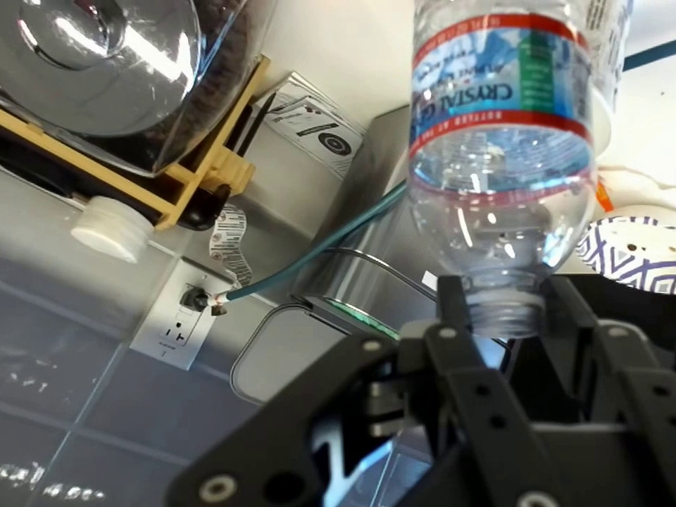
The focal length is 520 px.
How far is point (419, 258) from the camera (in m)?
0.473
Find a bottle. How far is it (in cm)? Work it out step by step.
Position in the image: (501, 146)
Edge pixels: (410, 169), (595, 169)
Size in pixels = 595 - 410 = 185 px
Physical size: about 5.9 cm
Distance = focal length * physical size / size in pixels = 520 * 5.9 / 185 = 16.6 cm
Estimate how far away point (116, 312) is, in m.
0.557
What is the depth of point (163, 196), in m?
0.479
